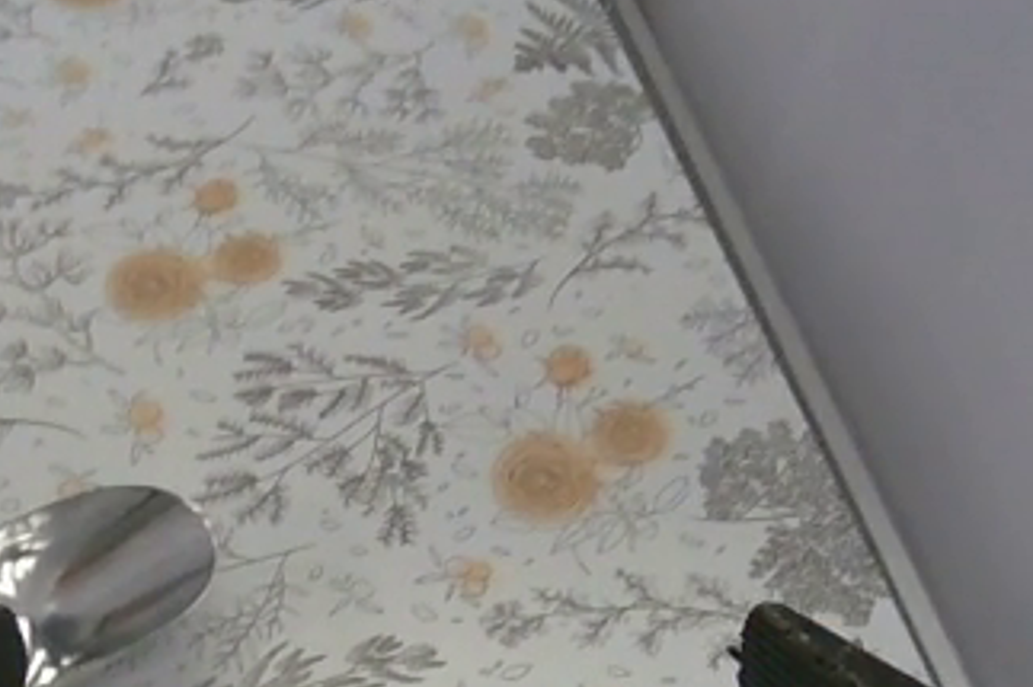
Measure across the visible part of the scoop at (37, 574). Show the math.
Actual span ≈ 5.3 cm
Endpoints: (8, 520), (87, 667)
Apparent span = √((87 − 8)² + (667 − 520)²) = 167 px
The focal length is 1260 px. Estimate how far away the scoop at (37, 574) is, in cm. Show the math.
Distance = focal length × actual span ÷ apparent span = 1260 × 5.3 ÷ 167 = 40.0 cm
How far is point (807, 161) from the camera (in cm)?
54.6
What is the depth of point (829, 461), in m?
0.51
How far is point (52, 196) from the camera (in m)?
0.55
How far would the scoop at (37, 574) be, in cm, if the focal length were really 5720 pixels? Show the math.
Distance = focal length × actual span ÷ apparent span = 5720 × 5.3 ÷ 167 = 181.5 cm
